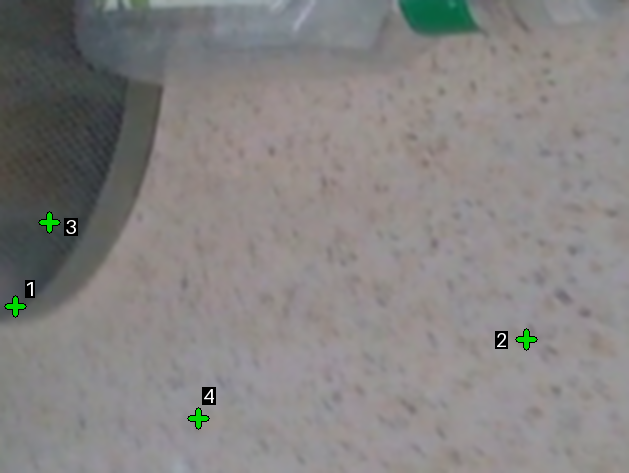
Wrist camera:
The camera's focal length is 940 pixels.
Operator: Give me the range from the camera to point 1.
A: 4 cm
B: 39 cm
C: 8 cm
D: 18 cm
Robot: B
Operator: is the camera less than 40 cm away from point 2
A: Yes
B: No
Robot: A
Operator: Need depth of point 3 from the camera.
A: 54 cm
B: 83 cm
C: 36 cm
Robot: C
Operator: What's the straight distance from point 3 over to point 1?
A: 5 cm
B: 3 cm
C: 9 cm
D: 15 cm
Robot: A
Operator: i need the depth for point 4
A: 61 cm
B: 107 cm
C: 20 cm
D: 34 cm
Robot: D
